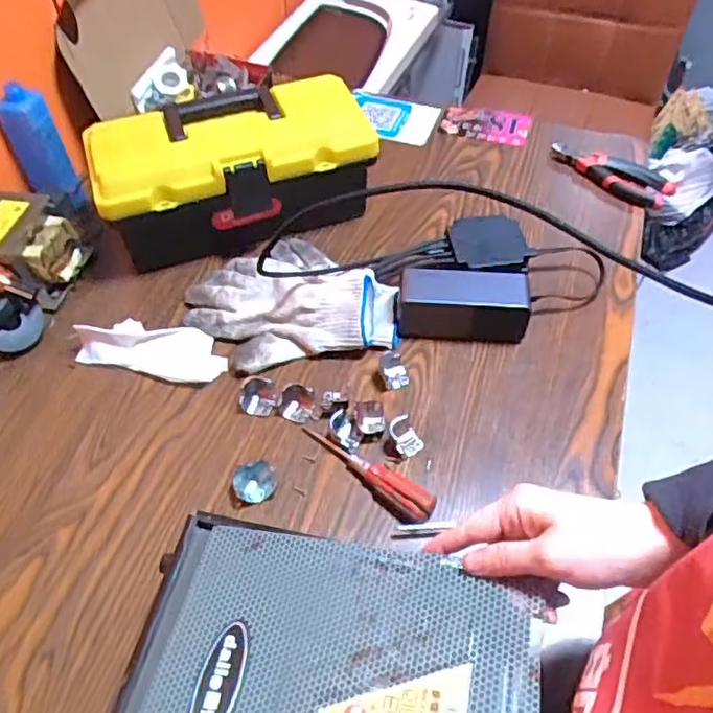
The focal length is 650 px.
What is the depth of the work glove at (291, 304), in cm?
69.1
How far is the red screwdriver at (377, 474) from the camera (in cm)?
56.8
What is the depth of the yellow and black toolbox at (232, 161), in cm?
74.6
